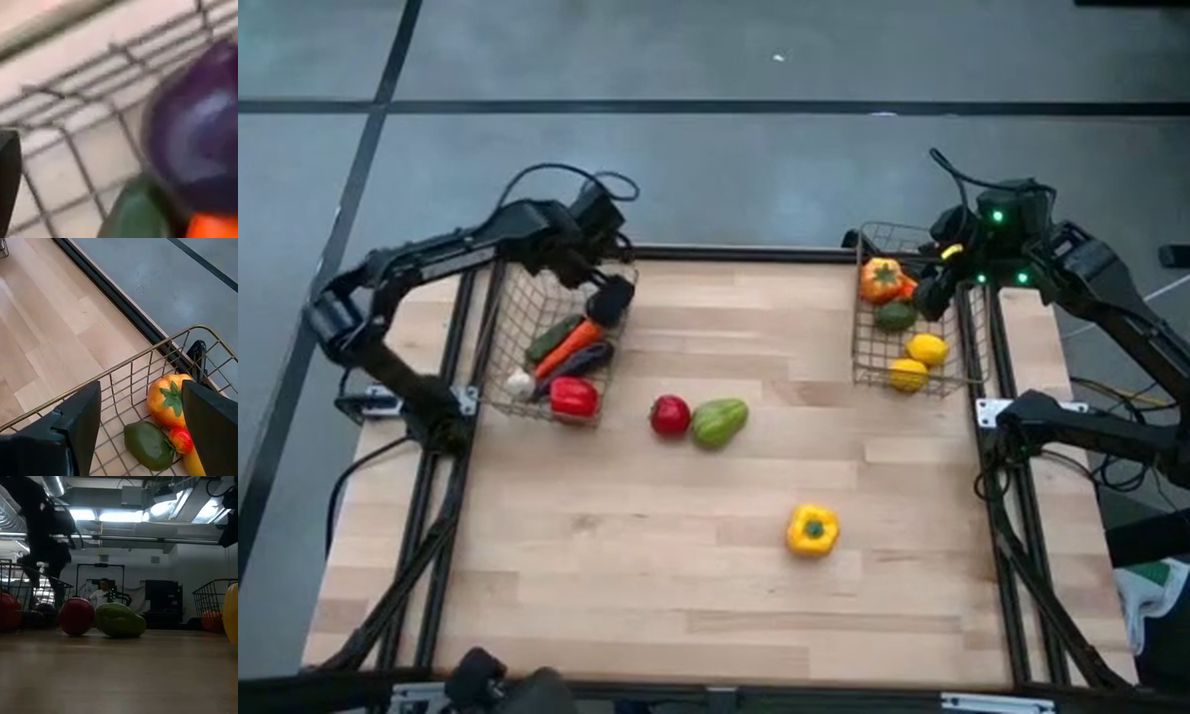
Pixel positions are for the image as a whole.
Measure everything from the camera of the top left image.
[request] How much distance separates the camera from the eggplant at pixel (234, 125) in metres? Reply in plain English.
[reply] Its depth is about 0.163 meters.
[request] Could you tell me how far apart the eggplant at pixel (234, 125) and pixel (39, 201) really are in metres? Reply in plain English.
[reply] It comes to 0.109 meters.
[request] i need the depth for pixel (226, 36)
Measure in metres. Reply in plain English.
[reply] I'd say 0.212 meters.
